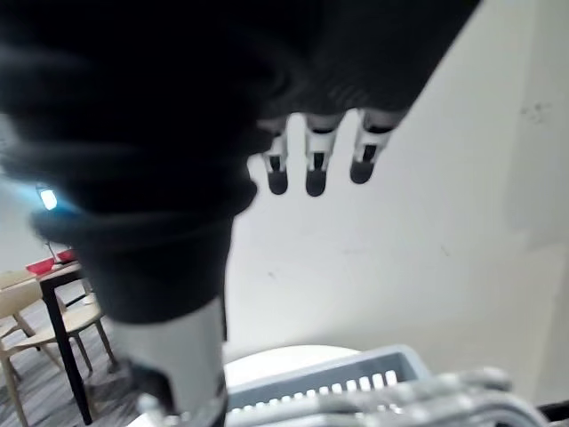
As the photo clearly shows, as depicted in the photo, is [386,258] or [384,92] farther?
[386,258]

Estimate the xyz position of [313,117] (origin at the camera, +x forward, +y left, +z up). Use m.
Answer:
(0.123, -0.017, 0.049)

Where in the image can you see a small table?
(63, 272)

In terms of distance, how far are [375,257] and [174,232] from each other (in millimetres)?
477

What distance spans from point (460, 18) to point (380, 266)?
1.536 feet

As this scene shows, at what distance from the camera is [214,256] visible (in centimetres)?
6.5

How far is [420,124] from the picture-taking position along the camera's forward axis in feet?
1.383

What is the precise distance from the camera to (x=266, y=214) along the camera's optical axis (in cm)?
50.4

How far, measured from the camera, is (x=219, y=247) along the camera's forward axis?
0.065 meters

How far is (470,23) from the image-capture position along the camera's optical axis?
14.70 inches

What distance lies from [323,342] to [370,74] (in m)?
0.535

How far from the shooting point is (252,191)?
67 mm

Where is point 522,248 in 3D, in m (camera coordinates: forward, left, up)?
(0.437, -0.402, -0.040)

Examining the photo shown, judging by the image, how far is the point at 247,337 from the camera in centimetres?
55.0

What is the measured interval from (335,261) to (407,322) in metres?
0.174

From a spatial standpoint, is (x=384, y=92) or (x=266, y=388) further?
(x=266, y=388)

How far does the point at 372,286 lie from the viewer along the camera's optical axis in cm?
49.6

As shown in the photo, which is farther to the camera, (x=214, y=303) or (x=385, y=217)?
(x=385, y=217)

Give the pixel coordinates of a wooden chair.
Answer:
[18, 301]
